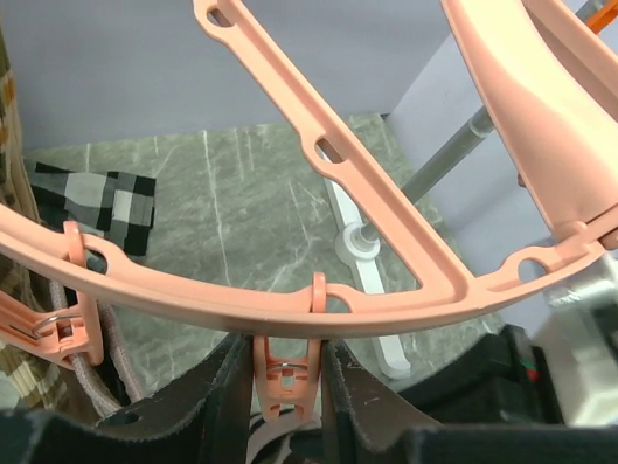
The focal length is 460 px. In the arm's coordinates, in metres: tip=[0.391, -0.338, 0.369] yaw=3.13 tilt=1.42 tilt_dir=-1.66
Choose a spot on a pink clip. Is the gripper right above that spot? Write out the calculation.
Pink clip: at (54, 336)
Spot straight below the gripper: (289, 337)
Error right in the image ≈ -0.071 m
Error up in the image ≈ -0.001 m
Image right, in the arm's axes = (cos(yaw), sin(yaw)) = (cos(3.13), sin(3.13)) = (-1.000, 0.012)
Image up, in the arm's axes = (-sin(yaw), cos(yaw)) = (-0.012, -1.000)
Move = error right · image right + error up · image up = -0.071 · (-1.000, 0.012) + (-0.001) · (-0.012, -1.000) = (0.071, 0.000) m
Target = tip + move = (0.391, -0.338) + (0.071, 0.000) = (0.462, -0.338) m
Distance to move = √(0.071² + 0.000²) = 0.071 m
Lined up (within 0.02 m)? 0.071 ≥ 0.02, so no
